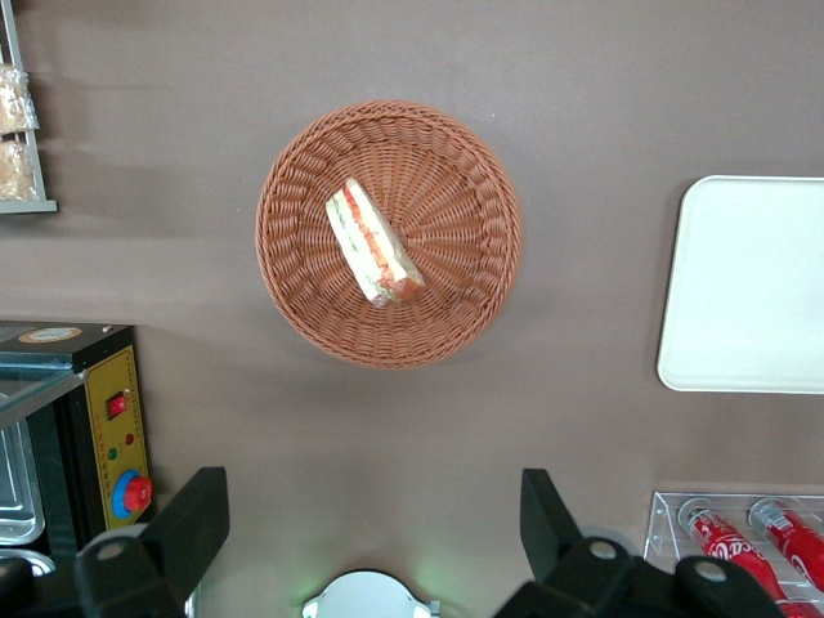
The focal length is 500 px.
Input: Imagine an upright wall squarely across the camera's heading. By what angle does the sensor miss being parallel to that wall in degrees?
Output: 76 degrees
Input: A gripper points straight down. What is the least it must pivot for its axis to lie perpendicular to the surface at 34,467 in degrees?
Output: 25 degrees
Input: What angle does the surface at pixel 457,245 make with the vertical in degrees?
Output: 89 degrees
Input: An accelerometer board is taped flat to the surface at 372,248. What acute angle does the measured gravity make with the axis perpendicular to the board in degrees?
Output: 39 degrees
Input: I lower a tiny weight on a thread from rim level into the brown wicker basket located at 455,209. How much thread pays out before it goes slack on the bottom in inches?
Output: 1.8 inches
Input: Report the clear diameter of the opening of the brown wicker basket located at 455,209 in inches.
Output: 10.9 inches
